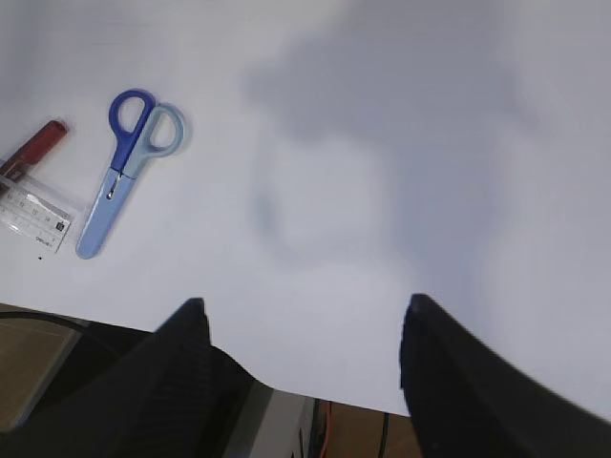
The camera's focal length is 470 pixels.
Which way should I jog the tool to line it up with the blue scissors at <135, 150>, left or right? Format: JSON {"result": "left"}
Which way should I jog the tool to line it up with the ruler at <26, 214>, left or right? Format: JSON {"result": "left"}
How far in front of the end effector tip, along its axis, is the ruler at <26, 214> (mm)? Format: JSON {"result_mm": 208}
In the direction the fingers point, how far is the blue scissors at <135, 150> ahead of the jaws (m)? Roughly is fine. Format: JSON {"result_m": 0.21}
